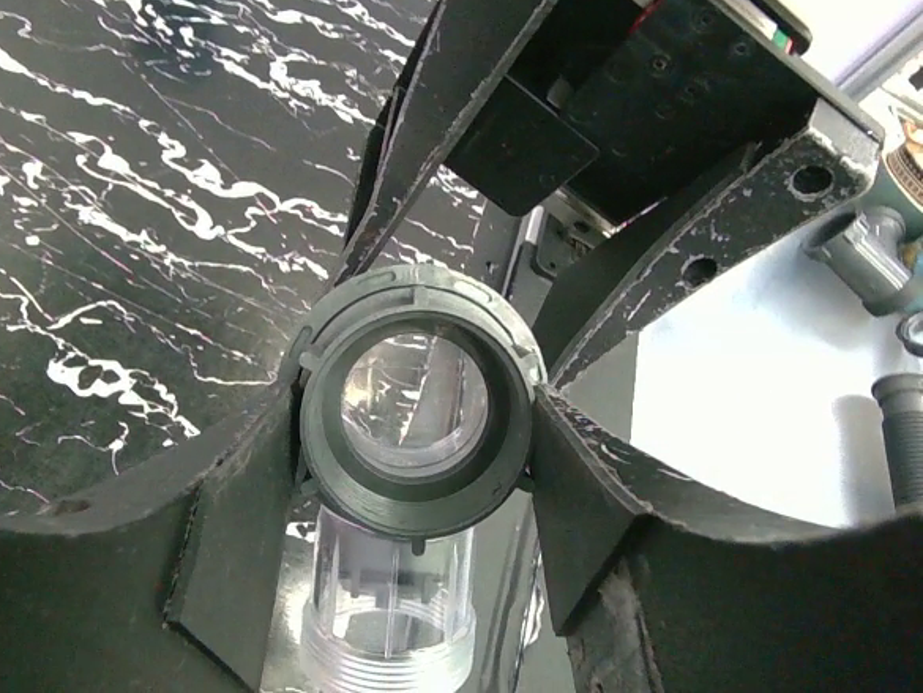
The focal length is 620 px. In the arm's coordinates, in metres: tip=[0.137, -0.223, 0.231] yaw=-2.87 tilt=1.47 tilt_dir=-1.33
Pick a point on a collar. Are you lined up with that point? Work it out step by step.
Collar: at (500, 480)
Spot straight below the gripper: (411, 400)
Gap right in the image ≈ 0.019 m
Gap up in the image ≈ -0.020 m
Image right, in the arm's axes = (cos(yaw), sin(yaw)) = (cos(-2.87), sin(-2.87)) = (-0.963, -0.268)
Image up, in the arm's axes = (-sin(yaw), cos(yaw)) = (0.268, -0.963)
Move = gap right × image right + gap up × image up = 0.019 × (-0.963, -0.268) + (-0.020) × (0.268, -0.963) = (-0.024, 0.014) m
Target = tip + move = (0.137, -0.223) + (-0.024, 0.014) = (0.113, -0.209) m
Distance to move = √((-0.024)² + 0.014²) = 0.028 m
Lined up (within 0.02 m)? 0.028 ≥ 0.02, so no
